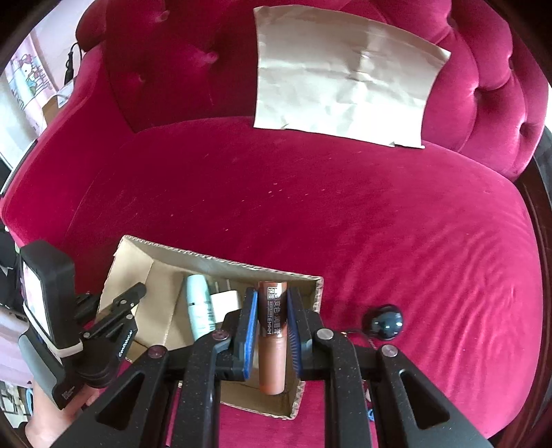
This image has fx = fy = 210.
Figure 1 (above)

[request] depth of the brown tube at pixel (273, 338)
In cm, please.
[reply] 10.9
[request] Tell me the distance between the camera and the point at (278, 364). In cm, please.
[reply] 10.9
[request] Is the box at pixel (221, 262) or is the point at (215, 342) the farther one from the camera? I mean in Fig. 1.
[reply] box at pixel (221, 262)
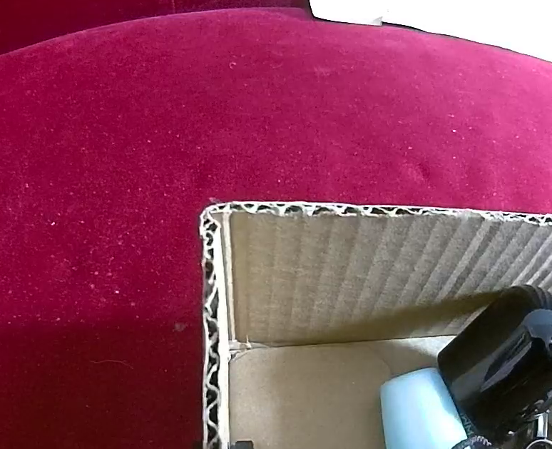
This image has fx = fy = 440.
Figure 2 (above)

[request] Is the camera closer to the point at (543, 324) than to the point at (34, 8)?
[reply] Yep
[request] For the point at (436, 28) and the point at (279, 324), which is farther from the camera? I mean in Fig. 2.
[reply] point at (436, 28)
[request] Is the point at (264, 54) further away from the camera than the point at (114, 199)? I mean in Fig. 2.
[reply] Yep
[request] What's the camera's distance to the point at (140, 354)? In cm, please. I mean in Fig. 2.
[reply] 13.9
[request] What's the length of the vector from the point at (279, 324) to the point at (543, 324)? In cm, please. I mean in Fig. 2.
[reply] 8.0
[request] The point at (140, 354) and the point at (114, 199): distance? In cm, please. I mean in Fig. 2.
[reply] 7.8
